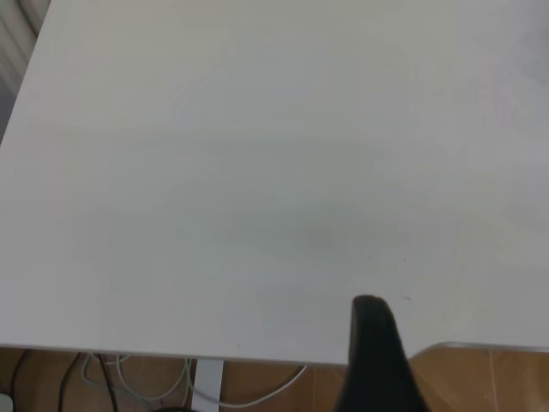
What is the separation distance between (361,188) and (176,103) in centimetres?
20.2

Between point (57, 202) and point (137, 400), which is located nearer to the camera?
point (57, 202)

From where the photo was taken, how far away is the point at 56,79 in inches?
21.18

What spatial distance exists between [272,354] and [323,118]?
232mm

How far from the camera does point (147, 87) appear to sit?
53.2cm

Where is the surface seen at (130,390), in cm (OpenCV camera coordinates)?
(-34.7, 41.6, 123.0)

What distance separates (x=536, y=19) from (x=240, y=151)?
34.8 cm

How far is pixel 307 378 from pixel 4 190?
853 millimetres

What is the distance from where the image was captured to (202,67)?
1.779ft

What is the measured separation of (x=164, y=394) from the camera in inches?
47.76

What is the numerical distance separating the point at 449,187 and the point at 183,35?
31.5 centimetres

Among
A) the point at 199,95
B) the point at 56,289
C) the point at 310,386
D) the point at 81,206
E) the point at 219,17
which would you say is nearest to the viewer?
the point at 56,289

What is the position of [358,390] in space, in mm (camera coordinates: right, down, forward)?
(13, 29, 87)

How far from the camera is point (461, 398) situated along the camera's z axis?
1.148m

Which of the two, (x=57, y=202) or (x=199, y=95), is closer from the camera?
(x=57, y=202)

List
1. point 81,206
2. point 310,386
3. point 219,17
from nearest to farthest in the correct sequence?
1. point 81,206
2. point 219,17
3. point 310,386

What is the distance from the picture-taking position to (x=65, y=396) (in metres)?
1.238

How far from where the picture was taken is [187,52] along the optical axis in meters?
0.550

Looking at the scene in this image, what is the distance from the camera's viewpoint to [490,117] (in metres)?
0.510

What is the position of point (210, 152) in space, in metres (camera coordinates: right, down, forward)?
(-0.066, -0.057, 0.499)

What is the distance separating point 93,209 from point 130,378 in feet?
2.893

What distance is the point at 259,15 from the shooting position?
570 mm

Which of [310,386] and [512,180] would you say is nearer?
[512,180]
